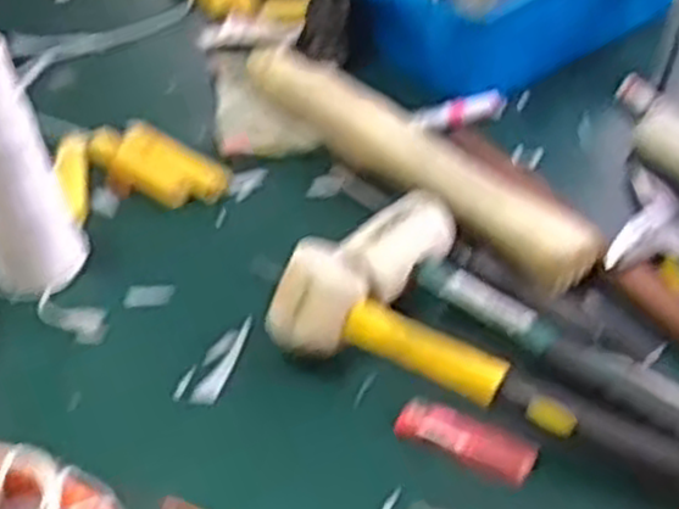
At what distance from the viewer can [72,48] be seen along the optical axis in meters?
0.904

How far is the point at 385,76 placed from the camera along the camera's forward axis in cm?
83.4

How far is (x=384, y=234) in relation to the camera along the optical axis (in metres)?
0.582

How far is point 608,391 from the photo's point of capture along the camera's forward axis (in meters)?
0.504

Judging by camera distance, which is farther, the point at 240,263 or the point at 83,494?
the point at 240,263

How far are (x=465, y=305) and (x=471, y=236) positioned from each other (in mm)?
68

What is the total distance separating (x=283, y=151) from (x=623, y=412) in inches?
13.77

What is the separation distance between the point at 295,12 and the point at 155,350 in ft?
1.412

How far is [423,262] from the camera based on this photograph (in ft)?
1.931

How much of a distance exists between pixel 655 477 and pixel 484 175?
247 millimetres

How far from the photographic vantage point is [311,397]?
1.786ft

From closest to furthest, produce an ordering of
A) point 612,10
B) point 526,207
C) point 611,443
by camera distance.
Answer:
point 611,443, point 526,207, point 612,10

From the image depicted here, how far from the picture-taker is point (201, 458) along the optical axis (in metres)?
0.513

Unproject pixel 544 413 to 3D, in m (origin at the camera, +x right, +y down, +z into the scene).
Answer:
(0.109, 0.085, 0.483)

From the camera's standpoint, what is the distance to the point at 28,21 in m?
0.961

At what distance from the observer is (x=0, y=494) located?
11.49 inches

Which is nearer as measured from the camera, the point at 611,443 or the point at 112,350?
the point at 611,443

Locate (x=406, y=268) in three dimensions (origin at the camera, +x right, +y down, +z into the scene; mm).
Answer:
(42, 9, 578)

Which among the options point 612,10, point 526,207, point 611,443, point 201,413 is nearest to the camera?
point 611,443

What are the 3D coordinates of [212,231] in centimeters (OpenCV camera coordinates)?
(-9.0, -1.5, 66.7)

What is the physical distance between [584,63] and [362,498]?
0.584m

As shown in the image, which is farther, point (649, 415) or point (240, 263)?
point (240, 263)

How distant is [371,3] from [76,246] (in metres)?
0.333
